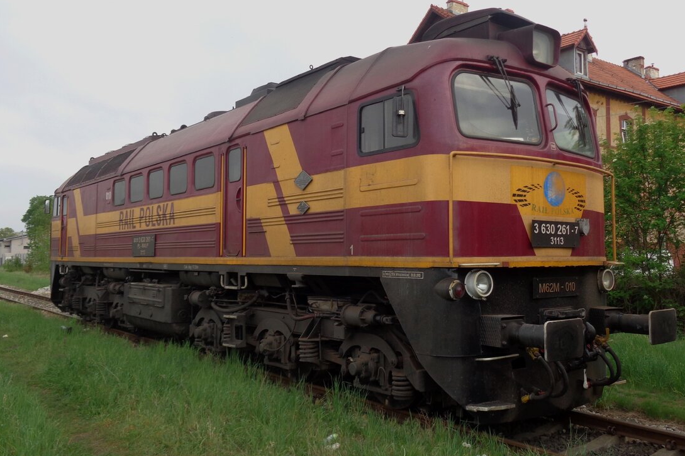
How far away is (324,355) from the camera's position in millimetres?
6757

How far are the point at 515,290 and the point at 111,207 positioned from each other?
9.00 m

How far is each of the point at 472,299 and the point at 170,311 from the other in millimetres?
5754

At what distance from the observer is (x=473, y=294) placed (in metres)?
5.08

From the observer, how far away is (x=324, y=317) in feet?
21.7

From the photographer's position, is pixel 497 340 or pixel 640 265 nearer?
pixel 497 340

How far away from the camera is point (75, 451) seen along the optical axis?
4806mm

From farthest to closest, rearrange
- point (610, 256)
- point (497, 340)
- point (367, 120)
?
1. point (610, 256)
2. point (367, 120)
3. point (497, 340)

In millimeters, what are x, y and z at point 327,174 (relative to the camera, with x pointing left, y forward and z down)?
(165, 6405, -585)

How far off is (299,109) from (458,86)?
2139 mm

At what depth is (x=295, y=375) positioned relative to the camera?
7.52 m

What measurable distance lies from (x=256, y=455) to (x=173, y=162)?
6.14 meters

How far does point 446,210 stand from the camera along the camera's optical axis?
5.15 m

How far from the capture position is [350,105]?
20.3 ft

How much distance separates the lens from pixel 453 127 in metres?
5.31

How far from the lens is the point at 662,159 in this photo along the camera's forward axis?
35.4 feet

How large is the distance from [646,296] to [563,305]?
587 cm

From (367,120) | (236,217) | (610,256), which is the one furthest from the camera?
(610,256)

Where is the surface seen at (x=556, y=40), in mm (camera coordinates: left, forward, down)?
(-2254, 6184, -1973)

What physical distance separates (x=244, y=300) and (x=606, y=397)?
15.5 feet

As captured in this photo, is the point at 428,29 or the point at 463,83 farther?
the point at 428,29

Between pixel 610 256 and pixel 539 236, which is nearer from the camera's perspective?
pixel 539 236

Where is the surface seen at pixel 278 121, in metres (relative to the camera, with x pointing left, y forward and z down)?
(0.79, 7.28, -1.32)
